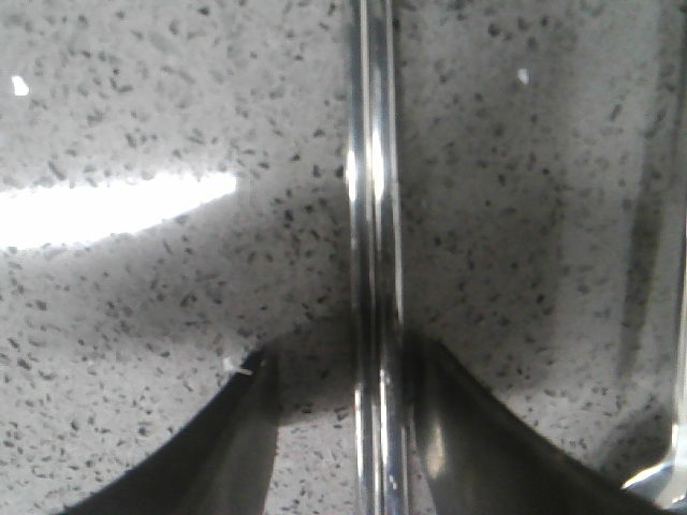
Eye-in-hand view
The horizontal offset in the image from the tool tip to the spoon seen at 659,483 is 0.082 meters to the right.
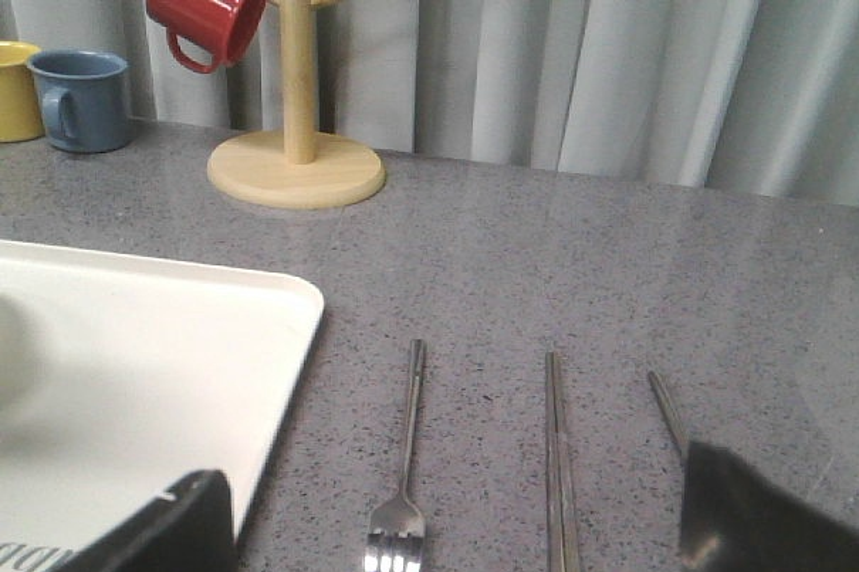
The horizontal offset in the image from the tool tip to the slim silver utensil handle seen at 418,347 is 0.024 meters to the left.
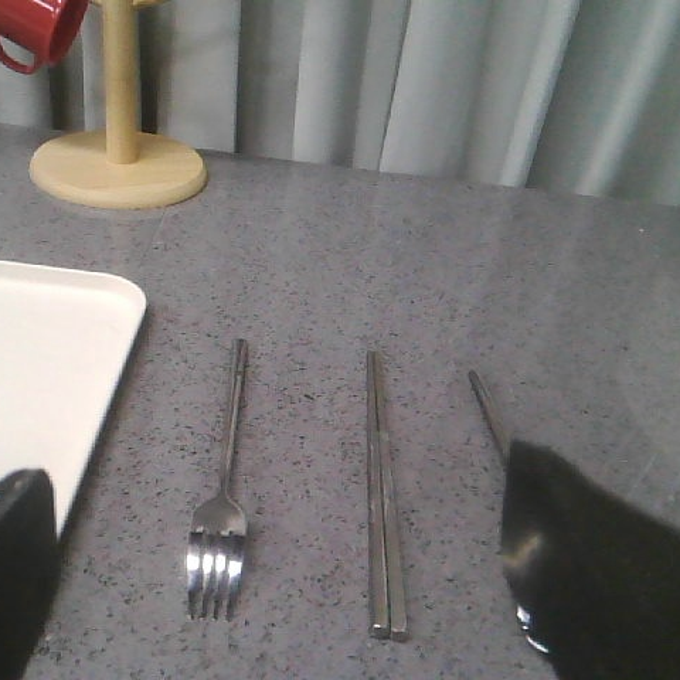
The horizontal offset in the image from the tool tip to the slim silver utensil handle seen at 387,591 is 0.044 meters to the right.
